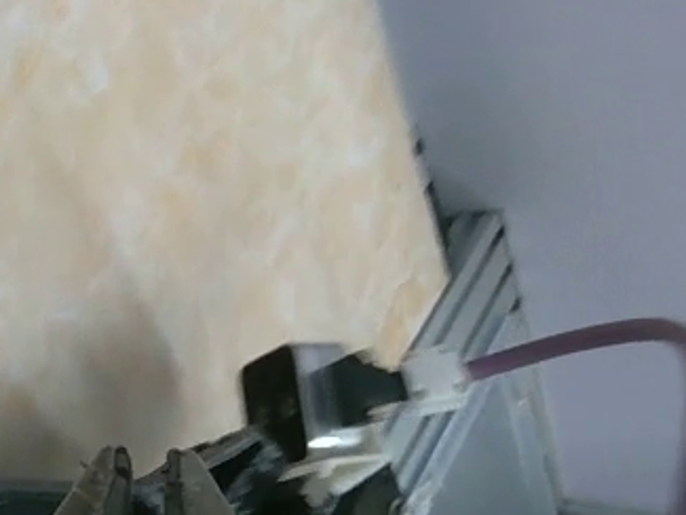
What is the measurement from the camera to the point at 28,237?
0.297 meters

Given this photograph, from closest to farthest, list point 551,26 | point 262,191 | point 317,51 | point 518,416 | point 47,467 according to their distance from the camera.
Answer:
point 47,467
point 262,191
point 317,51
point 551,26
point 518,416

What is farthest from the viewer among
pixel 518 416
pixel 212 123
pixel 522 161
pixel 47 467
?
pixel 518 416

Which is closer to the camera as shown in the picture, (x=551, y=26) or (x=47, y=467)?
(x=47, y=467)

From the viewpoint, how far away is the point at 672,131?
0.572m

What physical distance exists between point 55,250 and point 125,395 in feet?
0.216

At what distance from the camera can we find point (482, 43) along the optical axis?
0.579 m

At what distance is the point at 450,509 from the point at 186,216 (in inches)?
12.81

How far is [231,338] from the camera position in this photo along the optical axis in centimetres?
39.8

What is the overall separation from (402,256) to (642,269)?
0.596 ft

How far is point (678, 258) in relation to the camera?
62.2 centimetres

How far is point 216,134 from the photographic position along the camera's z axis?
0.389 m

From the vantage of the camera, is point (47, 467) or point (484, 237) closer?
point (47, 467)

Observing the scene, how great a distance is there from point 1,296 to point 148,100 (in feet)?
0.342

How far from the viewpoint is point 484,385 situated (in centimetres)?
64.7

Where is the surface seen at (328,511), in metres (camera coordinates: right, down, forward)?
(-0.005, 0.086, 0.307)

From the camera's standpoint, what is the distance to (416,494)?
0.554m

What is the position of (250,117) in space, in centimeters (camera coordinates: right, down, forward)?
(-4.2, -6.1, 41.0)

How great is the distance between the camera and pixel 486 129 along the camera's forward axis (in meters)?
0.615

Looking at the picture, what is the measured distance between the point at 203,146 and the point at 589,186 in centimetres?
31.1

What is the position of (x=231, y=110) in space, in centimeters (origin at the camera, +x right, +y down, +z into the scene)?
(-4.9, -6.3, 39.9)

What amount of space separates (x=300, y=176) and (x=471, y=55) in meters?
0.187

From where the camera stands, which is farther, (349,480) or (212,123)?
(212,123)
